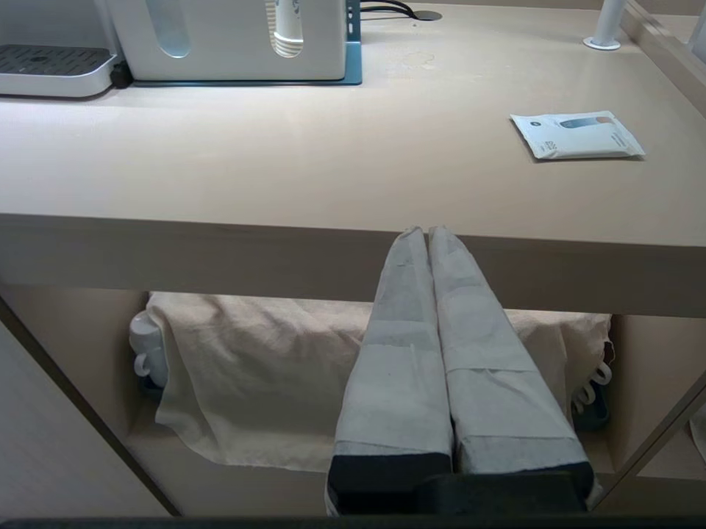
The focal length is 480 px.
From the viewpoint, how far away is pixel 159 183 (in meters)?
0.478

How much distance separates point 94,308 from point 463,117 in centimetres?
56.3

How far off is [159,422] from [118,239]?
0.455m

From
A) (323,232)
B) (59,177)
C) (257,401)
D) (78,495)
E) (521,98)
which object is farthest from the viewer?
(78,495)

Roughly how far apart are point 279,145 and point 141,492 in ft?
2.442

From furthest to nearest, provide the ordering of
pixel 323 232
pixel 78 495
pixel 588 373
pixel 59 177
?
pixel 78 495 > pixel 588 373 > pixel 59 177 > pixel 323 232

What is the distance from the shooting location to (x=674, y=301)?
0.449 m

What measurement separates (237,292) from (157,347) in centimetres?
34.2

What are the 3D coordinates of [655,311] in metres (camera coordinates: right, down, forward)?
(0.305, 0.047, 0.462)

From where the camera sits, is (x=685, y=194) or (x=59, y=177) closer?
(x=685, y=194)

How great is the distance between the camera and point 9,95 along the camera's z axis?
2.060 feet

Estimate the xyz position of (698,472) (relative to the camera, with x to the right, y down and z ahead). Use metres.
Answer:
(0.563, 0.339, 0.735)

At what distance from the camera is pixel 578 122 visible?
0.541 metres

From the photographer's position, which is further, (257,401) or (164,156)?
(257,401)

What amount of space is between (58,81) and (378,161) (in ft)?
1.343

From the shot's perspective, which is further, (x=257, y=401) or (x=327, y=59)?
(x=257, y=401)

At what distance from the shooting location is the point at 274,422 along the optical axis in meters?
0.806

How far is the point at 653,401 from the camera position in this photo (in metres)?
0.641

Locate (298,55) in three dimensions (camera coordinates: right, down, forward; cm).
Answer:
(-6.8, -26.4, 61.5)

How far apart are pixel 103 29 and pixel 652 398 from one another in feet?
2.931

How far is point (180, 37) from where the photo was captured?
0.604 metres

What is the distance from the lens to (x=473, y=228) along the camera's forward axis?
41.5 centimetres

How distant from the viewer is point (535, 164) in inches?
19.23
